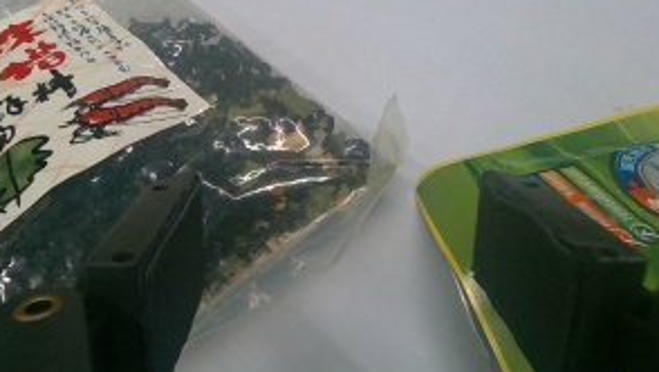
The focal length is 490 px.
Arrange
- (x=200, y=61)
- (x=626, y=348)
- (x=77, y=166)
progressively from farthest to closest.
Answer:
1. (x=200, y=61)
2. (x=77, y=166)
3. (x=626, y=348)

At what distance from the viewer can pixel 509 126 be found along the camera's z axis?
0.647ft

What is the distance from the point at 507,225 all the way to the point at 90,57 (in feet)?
0.584

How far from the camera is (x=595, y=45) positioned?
0.730 ft

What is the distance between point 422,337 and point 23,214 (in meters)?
0.130

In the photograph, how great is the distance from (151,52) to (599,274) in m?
0.181

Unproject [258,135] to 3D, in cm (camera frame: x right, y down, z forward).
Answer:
(-2.5, -1.8, 16.8)

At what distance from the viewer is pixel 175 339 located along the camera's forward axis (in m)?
0.078

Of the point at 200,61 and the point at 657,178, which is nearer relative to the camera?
the point at 657,178

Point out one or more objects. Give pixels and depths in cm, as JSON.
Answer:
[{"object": "seaweed bag", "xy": [28, 160], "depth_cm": 16.0}]

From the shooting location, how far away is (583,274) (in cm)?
7.0

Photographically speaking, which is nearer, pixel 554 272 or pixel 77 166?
pixel 554 272

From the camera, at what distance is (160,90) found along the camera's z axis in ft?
0.592

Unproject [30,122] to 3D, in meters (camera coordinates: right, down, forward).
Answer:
(-0.111, -0.024, 0.172)

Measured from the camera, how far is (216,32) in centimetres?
21.0

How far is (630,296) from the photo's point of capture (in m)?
0.070

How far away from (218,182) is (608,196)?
0.119 meters

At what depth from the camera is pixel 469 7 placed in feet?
0.799
